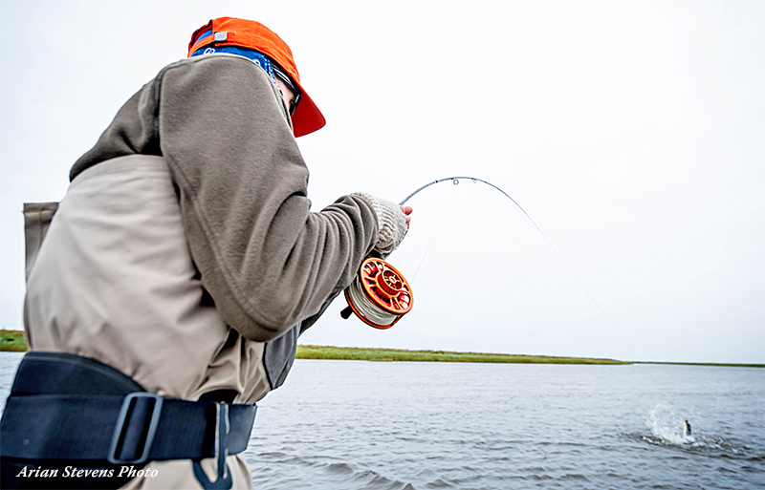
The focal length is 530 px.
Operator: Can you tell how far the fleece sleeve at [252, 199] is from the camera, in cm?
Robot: ~59.4 cm
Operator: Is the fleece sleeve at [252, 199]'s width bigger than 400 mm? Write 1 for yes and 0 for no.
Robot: 0
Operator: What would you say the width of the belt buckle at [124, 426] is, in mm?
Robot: ~41 mm
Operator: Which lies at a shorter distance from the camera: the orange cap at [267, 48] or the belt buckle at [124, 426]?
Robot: The belt buckle
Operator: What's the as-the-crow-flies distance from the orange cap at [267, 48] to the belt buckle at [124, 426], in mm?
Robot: ~557 mm
